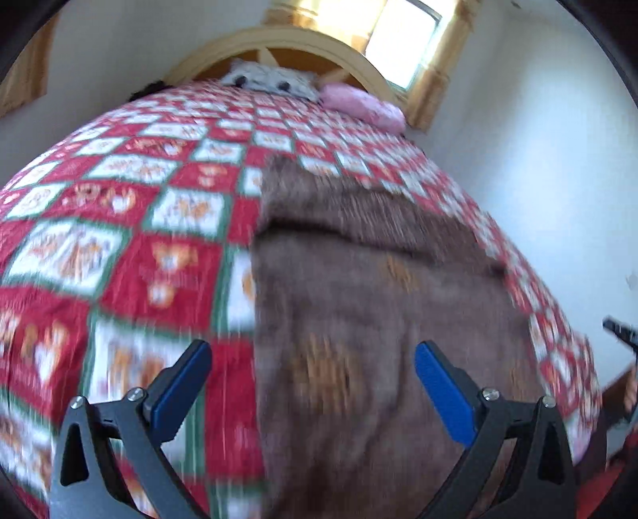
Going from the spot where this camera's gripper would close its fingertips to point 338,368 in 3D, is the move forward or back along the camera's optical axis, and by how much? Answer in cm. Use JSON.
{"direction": "forward", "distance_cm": 3.3}

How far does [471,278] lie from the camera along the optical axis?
30.9cm

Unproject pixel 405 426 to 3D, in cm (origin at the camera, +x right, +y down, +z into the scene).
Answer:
(7.0, 11.5, 14.4)

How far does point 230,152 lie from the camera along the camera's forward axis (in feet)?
1.224

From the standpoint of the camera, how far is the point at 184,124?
42.3 cm

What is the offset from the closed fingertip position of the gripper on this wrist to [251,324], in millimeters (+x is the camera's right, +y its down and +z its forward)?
(-43, 4, 40)

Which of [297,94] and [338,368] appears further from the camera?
[297,94]

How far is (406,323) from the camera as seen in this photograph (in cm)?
21.5

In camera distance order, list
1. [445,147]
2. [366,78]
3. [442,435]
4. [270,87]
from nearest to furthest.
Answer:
[442,435], [270,87], [366,78], [445,147]

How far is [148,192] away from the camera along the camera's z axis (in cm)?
23.4

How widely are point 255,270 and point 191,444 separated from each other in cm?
14.3

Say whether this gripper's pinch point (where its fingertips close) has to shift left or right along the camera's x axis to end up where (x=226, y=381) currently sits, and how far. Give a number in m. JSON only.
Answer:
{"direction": "left", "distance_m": 0.053}

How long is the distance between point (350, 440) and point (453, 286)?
24.4 cm

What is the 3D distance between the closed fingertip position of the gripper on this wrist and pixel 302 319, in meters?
0.053

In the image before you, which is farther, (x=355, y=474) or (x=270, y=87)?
(x=270, y=87)

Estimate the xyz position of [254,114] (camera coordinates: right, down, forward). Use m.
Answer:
(-0.183, -0.502, 0.646)

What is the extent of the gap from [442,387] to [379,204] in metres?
0.336

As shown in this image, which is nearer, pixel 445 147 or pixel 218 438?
pixel 218 438

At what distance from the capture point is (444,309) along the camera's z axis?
249mm

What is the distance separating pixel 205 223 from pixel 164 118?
470mm

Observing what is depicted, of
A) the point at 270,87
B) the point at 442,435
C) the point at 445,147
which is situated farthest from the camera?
the point at 445,147

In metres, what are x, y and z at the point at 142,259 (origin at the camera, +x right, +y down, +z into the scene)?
(-0.144, -0.011, 0.172)

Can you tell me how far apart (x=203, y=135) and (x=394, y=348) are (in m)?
0.496

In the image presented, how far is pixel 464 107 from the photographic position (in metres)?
1.525

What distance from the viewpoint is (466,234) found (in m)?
0.409

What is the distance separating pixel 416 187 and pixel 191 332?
2.063ft

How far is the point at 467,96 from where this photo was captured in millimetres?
1434
